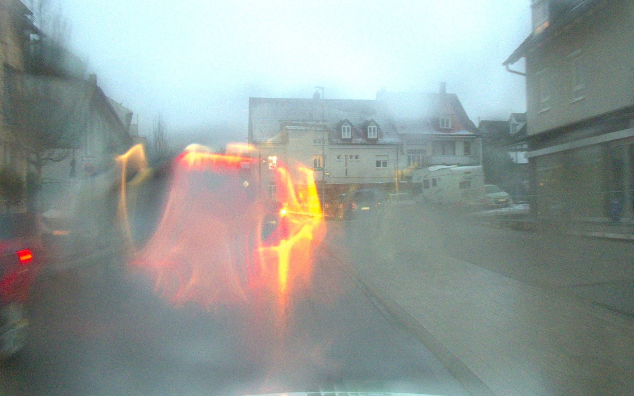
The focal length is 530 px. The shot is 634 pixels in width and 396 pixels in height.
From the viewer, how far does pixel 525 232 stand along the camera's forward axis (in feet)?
62.1

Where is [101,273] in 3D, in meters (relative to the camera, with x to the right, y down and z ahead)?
(-6.82, 2.31, 16.44)

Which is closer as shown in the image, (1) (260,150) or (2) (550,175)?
(2) (550,175)

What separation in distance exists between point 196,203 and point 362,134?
32115 mm

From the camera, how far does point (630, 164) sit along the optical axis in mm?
16307

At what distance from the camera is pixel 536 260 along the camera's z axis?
37.8ft

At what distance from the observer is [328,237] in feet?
65.4

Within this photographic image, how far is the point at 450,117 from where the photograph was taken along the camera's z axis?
61.6 metres

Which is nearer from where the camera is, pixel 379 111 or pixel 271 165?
pixel 271 165

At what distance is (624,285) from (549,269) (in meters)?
2.01

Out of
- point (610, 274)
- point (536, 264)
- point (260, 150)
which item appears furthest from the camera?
point (260, 150)

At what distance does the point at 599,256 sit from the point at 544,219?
27.4ft

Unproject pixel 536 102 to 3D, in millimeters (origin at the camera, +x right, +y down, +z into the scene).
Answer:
(8894, -3640, 22108)

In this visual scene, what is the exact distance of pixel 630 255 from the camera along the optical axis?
11.5m

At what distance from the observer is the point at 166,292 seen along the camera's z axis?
29.1ft

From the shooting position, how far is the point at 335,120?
58929mm

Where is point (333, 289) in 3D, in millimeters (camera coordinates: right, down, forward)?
(188, 1510, 8890)

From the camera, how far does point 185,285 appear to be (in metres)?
9.42

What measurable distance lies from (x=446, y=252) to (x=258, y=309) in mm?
7315

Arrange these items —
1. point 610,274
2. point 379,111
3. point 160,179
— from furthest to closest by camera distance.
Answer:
point 379,111 > point 160,179 > point 610,274

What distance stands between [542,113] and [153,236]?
22074 millimetres

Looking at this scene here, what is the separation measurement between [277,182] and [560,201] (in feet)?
131
